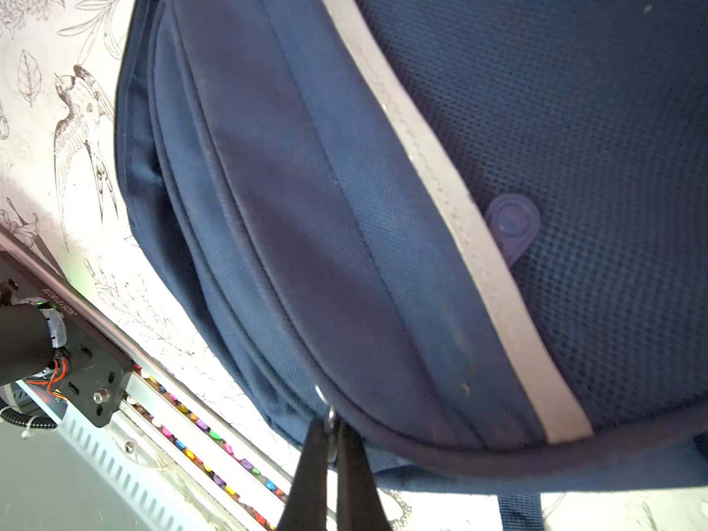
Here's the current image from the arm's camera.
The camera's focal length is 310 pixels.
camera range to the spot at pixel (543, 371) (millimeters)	74
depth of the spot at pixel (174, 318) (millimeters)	247
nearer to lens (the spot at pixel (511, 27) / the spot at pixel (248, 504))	spot at pixel (511, 27)
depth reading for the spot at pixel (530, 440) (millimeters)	77
